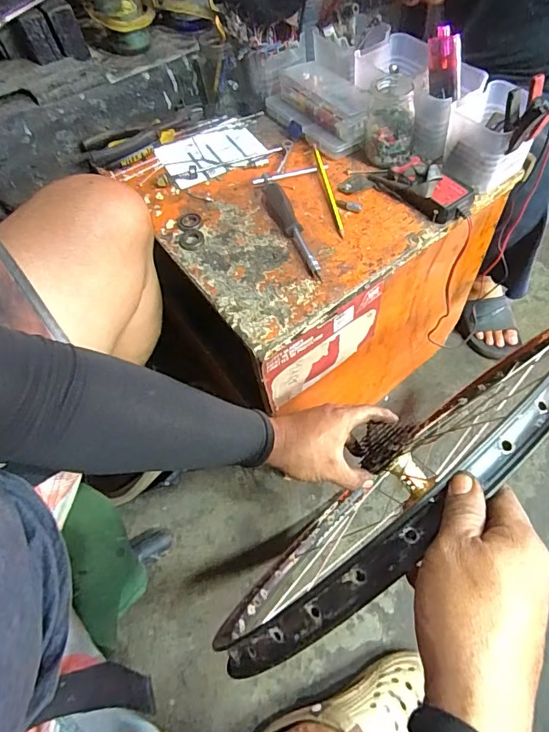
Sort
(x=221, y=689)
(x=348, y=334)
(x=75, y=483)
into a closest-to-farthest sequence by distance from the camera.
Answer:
(x=75, y=483) < (x=348, y=334) < (x=221, y=689)

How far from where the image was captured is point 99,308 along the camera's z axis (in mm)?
501

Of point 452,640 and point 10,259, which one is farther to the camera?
point 10,259

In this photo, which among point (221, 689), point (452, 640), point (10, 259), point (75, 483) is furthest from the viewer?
point (221, 689)

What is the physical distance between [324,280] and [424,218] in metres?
0.161

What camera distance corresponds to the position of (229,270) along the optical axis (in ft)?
1.784

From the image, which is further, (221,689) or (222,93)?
(221,689)

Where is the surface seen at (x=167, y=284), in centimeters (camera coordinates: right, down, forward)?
(-19.2, -15.6, 85.1)

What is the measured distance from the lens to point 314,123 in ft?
2.059

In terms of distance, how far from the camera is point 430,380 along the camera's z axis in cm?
96.7

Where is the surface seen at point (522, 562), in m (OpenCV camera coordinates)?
(0.142, 0.109, 0.271)

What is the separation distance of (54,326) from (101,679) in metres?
0.311

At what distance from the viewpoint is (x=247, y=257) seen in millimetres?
552

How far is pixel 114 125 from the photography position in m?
0.655

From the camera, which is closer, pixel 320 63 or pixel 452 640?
pixel 452 640

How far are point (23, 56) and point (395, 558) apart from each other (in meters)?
0.752

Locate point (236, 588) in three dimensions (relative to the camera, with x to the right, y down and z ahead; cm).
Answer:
(-5.7, 35.6, 84.1)

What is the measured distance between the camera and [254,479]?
91.1 cm

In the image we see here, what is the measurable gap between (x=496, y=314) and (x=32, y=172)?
2.911 feet

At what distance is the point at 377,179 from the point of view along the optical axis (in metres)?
0.586

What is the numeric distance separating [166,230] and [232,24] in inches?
12.49

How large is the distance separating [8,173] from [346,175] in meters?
0.460

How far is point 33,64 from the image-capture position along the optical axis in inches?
24.04
